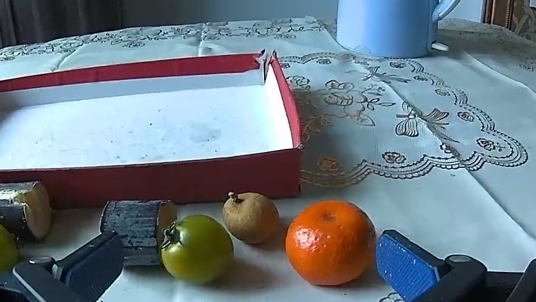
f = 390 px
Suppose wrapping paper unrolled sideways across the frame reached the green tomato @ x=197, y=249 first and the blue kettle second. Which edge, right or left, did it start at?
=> left
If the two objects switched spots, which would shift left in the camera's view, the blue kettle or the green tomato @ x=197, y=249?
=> the blue kettle
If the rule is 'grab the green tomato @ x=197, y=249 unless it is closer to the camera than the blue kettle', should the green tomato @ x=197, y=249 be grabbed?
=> no
